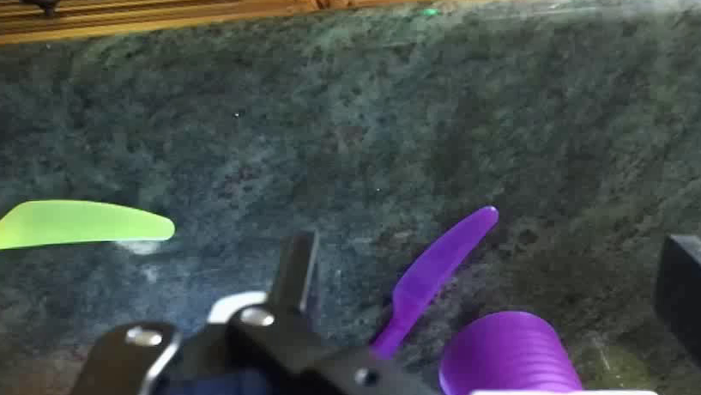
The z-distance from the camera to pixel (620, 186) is 0.340m.
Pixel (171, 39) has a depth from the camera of 0.289m.
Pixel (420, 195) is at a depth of 0.329m.
